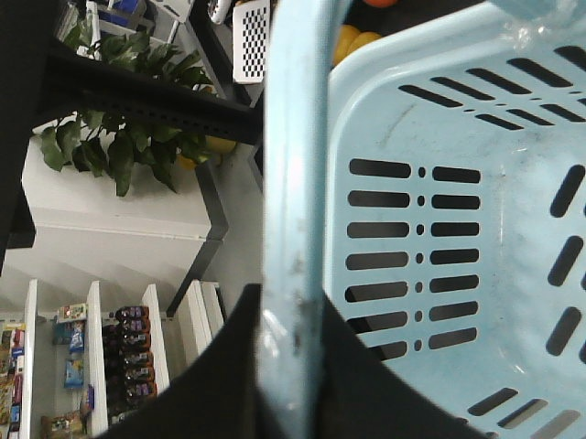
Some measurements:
<question>Pick the farther one: the point at (x=316, y=295) or the point at (x=201, y=39).</question>
<answer>The point at (x=201, y=39)</answer>
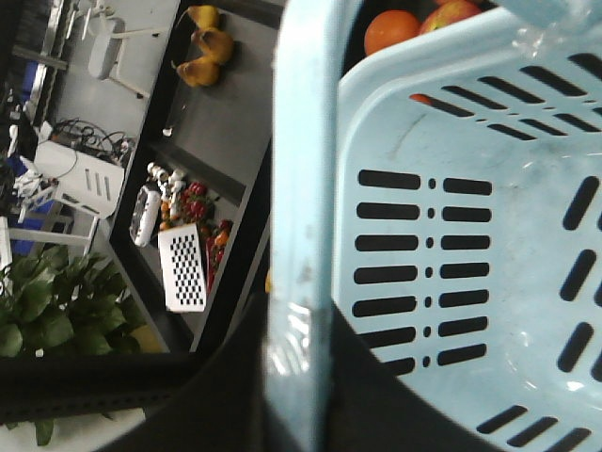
<question>Pick the farther one: the point at (x=125, y=262) or the point at (x=334, y=349).</question>
<answer>The point at (x=125, y=262)</answer>
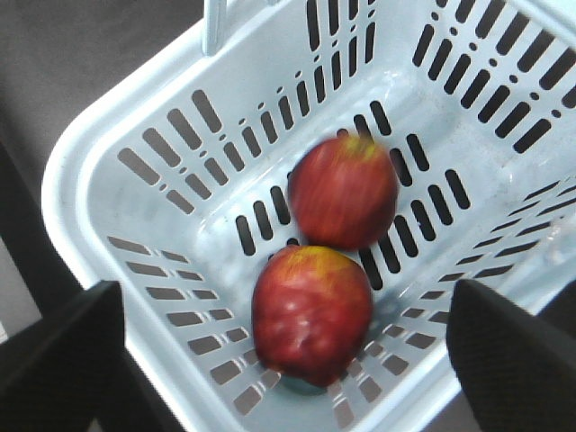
<question>Pick the farther one: the point at (x=545, y=342) or the point at (x=272, y=312).</question>
<answer>The point at (x=272, y=312)</answer>
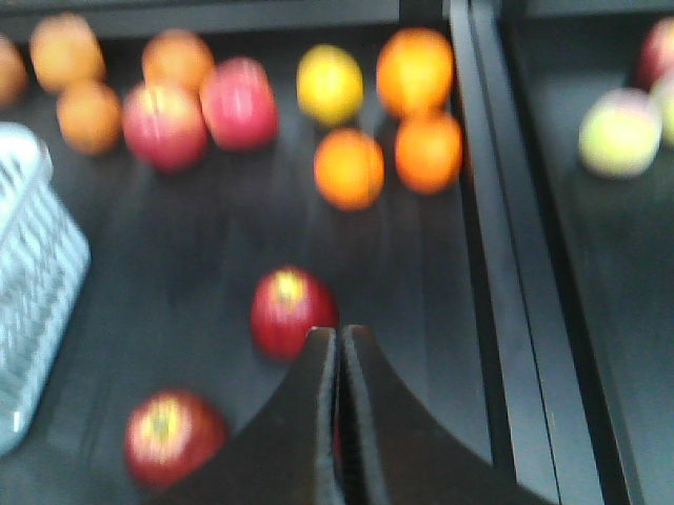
<question>Pick the farther one: the point at (x=510, y=446) or the point at (x=262, y=188).</question>
<answer>The point at (x=262, y=188)</answer>
